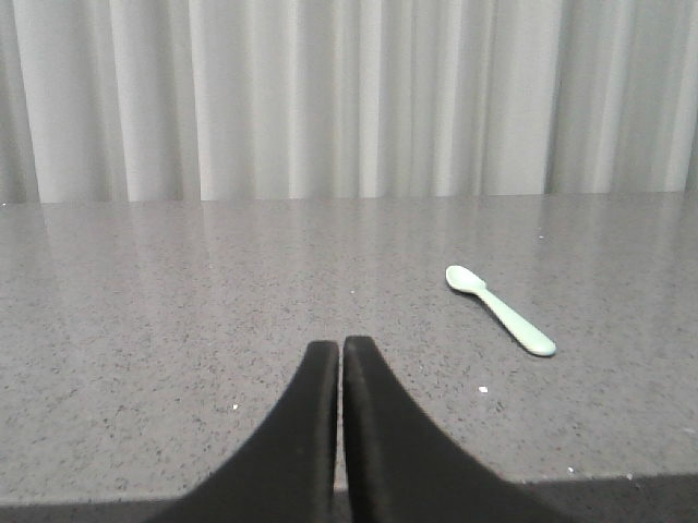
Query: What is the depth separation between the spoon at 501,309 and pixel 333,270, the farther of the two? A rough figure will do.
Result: 11 cm farther.
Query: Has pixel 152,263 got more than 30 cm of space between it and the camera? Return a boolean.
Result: True
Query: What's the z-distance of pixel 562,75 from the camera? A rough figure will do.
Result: I'd estimate 88 cm.
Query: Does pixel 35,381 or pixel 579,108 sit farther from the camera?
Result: Pixel 579,108 is more distant.
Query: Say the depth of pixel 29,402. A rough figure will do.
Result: The depth is 35 cm.
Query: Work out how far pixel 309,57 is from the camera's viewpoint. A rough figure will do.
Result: About 84 cm from the camera.
